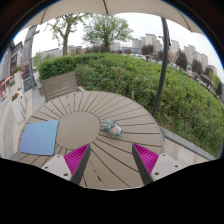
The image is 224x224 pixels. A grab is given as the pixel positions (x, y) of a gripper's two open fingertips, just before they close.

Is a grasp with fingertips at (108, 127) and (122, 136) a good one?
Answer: No

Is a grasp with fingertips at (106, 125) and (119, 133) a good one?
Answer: No

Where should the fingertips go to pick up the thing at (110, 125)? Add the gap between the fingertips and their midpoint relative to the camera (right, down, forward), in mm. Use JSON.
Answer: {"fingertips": [[106, 134], [122, 127]], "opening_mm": 79, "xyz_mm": [10, 82, 361]}

